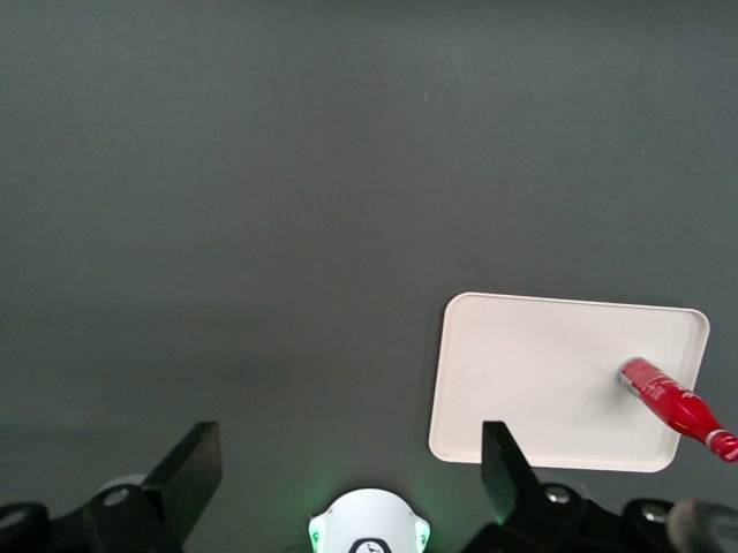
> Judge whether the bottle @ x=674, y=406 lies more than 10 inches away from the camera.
yes
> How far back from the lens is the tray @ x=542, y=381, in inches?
roughly 25.3 inches
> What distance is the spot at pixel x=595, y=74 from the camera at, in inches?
roughly 21.3 inches
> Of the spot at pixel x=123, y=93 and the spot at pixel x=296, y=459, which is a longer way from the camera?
the spot at pixel x=296, y=459
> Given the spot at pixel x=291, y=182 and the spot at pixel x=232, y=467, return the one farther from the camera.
the spot at pixel x=232, y=467
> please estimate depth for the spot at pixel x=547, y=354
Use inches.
roughly 24.8 inches
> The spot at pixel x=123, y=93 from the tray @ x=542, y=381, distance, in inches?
roughly 26.4 inches
